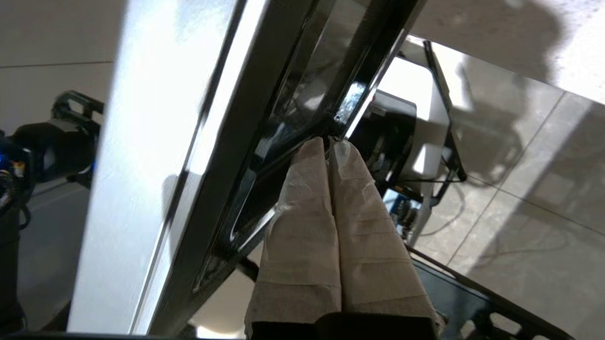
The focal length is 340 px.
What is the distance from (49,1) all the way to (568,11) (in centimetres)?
92.3

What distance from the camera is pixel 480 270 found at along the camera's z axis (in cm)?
118.5

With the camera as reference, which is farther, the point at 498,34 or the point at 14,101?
the point at 14,101

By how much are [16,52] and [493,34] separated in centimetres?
89.5

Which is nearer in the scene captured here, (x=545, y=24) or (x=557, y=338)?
(x=545, y=24)

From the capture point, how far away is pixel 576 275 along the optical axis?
1.071 meters

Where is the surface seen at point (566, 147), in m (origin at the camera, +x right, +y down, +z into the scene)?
(0.726, -0.063, 0.955)

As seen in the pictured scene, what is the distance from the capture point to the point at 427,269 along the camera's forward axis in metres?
0.425

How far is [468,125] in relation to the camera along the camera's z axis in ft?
3.372

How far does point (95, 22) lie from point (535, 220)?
1362 millimetres

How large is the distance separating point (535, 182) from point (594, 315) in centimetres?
49.2

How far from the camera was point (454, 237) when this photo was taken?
1176 mm

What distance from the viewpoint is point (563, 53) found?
267 millimetres

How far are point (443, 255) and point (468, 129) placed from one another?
0.462m

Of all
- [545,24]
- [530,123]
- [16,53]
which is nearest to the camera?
[545,24]

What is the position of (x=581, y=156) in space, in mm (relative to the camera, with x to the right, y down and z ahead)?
(764, -36, 949)

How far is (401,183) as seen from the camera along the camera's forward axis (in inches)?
36.92

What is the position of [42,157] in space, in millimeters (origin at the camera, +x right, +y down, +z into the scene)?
(-339, -16, 431)

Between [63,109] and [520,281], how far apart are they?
52.87 inches

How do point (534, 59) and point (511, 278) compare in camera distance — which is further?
point (511, 278)

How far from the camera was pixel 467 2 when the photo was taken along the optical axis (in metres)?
0.278

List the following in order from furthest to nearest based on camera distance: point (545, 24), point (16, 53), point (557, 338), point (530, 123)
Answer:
1. point (530, 123)
2. point (16, 53)
3. point (557, 338)
4. point (545, 24)

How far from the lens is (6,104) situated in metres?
0.738
